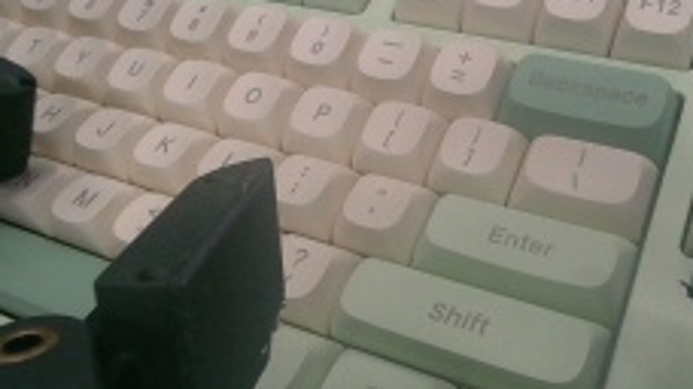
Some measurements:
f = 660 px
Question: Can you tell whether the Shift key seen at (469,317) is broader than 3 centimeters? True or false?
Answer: false

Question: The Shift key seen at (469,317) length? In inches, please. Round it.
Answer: 2 inches.

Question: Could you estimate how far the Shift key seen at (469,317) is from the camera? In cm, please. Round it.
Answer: It's about 12 centimeters away.

